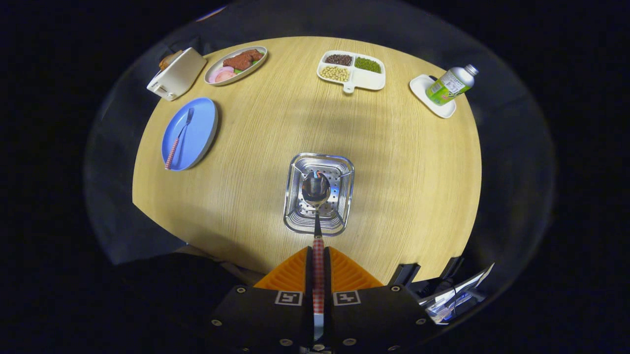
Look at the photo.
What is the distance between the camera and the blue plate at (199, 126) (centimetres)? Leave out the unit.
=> 28.0
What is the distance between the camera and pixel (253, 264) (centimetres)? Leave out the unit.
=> 28.1
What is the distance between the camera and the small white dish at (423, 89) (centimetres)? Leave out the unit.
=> 25.8
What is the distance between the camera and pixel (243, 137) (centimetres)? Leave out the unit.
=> 28.5
